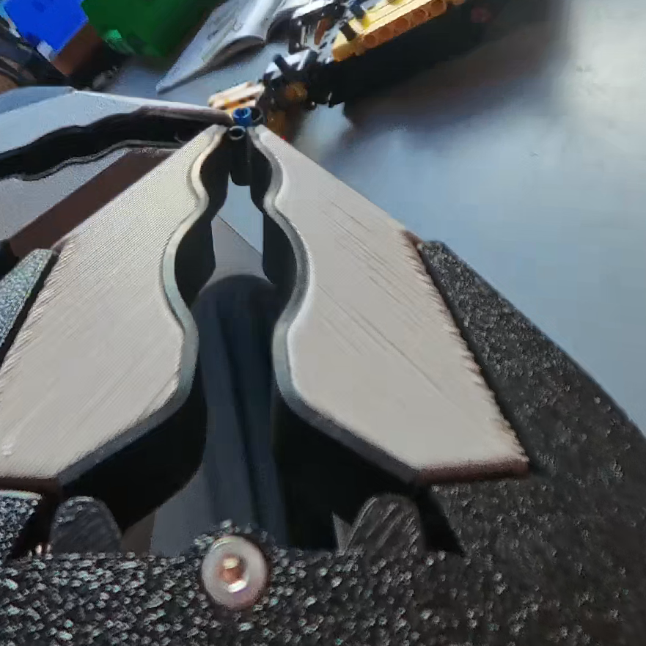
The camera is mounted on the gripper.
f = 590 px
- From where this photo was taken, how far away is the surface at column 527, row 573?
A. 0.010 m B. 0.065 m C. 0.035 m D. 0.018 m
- B. 0.065 m
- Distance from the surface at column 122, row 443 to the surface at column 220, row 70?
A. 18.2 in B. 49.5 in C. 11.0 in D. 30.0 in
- A. 18.2 in
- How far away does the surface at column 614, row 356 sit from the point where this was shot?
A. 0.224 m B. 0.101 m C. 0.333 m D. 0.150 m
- D. 0.150 m
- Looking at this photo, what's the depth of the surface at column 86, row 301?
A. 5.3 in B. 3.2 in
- B. 3.2 in
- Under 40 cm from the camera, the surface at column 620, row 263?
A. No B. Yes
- B. Yes
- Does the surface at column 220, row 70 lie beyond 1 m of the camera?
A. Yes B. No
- B. No
